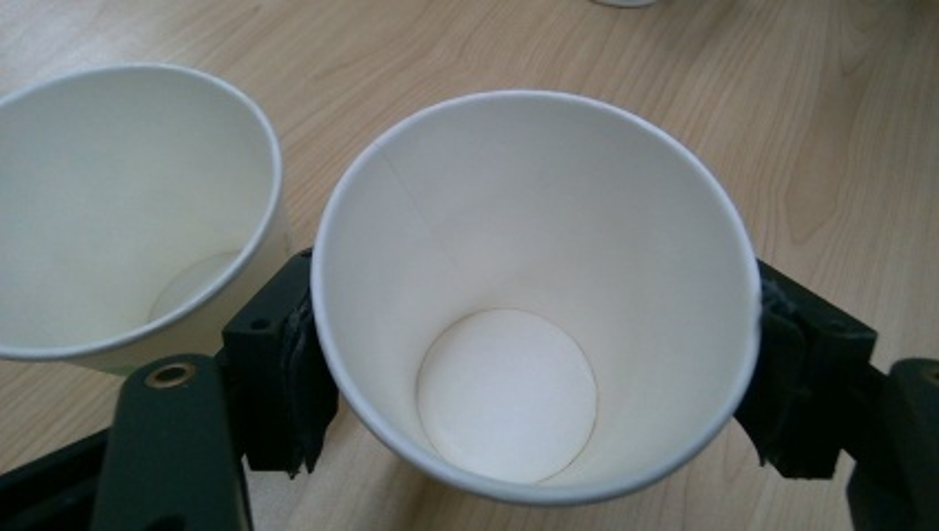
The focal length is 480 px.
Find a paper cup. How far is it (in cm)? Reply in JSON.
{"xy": [537, 279], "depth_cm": 13.5}
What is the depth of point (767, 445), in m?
0.077
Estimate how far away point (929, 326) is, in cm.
19.1
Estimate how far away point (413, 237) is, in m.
0.104
